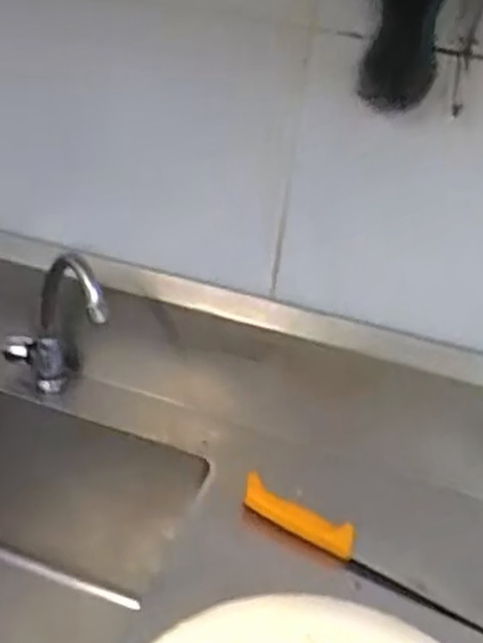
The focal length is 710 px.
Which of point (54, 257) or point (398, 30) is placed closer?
point (398, 30)

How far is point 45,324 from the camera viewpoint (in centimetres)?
93.6

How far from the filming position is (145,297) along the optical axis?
0.867 metres

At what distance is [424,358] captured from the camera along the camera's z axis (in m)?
0.784

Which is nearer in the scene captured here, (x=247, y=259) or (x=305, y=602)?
(x=305, y=602)

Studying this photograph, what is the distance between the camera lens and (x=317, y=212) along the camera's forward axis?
82.6 centimetres

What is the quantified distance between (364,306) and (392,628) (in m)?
0.393

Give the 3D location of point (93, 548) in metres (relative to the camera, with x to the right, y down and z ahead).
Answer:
(-0.225, 0.343, 1.070)

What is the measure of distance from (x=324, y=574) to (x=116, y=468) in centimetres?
32.8

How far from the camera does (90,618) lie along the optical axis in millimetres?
1146

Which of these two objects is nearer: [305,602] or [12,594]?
[305,602]

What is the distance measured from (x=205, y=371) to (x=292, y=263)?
173 mm

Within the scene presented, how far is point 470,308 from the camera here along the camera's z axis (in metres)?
0.815

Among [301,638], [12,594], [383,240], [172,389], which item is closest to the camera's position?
[301,638]

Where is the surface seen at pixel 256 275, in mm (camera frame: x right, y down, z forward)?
(25, -80, 1231)

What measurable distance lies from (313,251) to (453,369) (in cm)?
21.5

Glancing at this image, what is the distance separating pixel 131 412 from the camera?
94.1cm

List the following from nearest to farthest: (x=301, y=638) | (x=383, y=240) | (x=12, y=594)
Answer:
(x=301, y=638) → (x=383, y=240) → (x=12, y=594)

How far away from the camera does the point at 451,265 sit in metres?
0.802

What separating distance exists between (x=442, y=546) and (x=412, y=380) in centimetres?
20.1

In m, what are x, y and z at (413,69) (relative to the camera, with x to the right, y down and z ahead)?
(0.157, -0.230, 0.647)

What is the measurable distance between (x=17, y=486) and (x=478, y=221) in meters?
0.744

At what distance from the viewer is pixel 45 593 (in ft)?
3.738
